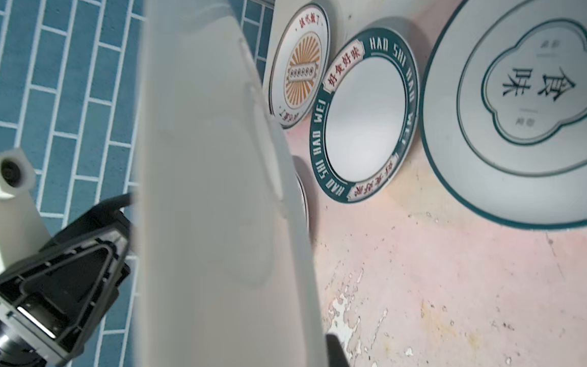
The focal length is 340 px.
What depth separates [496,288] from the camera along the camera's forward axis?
0.247 m

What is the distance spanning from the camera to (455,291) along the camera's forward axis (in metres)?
0.273

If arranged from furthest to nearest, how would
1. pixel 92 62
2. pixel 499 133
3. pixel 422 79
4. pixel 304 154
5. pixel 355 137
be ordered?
pixel 92 62 > pixel 304 154 > pixel 355 137 > pixel 422 79 > pixel 499 133

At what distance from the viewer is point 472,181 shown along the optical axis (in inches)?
10.13

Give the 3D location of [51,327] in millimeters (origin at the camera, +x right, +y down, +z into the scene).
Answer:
(-148, 81, 217)

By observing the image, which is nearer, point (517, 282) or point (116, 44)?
point (517, 282)

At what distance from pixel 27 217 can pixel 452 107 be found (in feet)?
1.098

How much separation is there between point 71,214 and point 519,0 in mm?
655

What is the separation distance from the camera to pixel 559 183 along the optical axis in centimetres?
21.4

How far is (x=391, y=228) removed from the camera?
33.6 centimetres

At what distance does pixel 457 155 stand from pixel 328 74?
208mm

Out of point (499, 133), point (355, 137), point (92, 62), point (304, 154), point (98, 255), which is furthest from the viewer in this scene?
point (92, 62)

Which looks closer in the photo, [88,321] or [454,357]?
[88,321]

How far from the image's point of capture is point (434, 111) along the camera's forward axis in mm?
288

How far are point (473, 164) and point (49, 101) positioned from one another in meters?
0.606

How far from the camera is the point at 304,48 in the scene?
0.511m

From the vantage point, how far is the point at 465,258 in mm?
269

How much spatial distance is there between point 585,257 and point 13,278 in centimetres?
33.9

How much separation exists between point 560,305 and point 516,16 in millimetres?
183

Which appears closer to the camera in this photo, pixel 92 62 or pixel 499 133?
pixel 499 133

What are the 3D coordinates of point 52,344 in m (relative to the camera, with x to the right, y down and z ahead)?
(-0.148, 0.091, 0.219)

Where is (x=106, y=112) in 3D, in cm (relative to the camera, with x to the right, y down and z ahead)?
(-32.1, -11.5, 58.2)

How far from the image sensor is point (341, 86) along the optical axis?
0.416 meters
